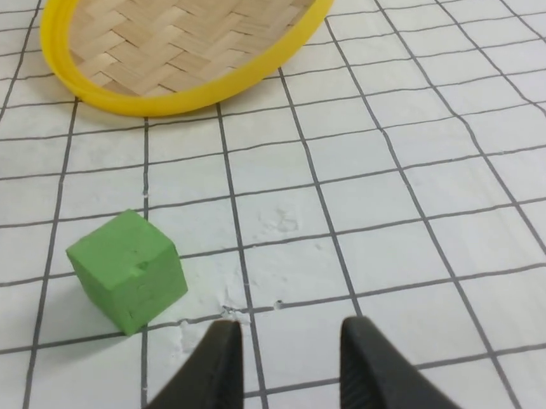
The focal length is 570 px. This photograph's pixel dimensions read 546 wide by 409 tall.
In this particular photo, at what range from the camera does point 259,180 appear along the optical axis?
0.327 meters

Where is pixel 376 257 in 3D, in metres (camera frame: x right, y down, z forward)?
(0.050, 0.026, 0.280)

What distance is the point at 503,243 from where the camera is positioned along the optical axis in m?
0.282

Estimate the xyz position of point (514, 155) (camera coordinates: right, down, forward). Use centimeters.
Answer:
(13.7, -2.8, 33.0)

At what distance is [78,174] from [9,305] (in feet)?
0.316

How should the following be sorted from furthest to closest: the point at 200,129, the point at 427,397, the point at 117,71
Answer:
the point at 117,71 → the point at 200,129 → the point at 427,397

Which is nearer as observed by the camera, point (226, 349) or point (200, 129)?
point (226, 349)

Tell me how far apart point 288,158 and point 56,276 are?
143mm

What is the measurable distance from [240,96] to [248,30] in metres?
0.063

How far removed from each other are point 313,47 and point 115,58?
0.145m

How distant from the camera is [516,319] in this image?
0.250 meters

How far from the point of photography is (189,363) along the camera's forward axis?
96mm

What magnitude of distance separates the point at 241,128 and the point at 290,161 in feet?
0.154

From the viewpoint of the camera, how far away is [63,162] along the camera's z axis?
34.8 cm

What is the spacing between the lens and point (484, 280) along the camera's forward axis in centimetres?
26.6

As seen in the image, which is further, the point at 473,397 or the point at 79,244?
the point at 79,244

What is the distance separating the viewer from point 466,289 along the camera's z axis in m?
0.263

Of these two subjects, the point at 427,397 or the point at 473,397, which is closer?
the point at 427,397

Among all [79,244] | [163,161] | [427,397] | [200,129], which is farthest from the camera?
[200,129]

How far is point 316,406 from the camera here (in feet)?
0.739

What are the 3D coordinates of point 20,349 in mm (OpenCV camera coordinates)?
(-111, 64, 253)

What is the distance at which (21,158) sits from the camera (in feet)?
1.160

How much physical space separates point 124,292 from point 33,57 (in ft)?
0.941
